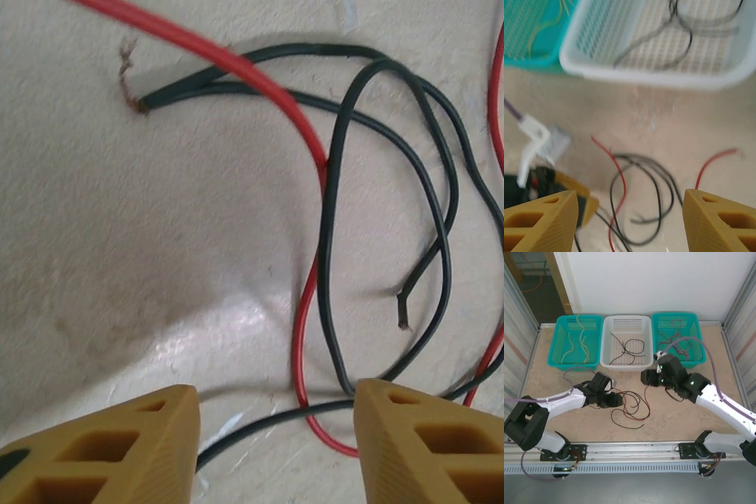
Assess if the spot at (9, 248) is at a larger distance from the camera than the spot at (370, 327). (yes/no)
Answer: No.
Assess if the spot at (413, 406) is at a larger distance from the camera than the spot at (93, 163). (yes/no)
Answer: No.
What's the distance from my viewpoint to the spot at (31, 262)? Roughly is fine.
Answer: 94mm.
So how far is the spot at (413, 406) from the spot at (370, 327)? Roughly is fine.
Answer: 77mm.
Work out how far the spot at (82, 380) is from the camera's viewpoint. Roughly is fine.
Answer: 105mm.
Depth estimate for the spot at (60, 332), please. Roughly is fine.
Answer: 100mm.
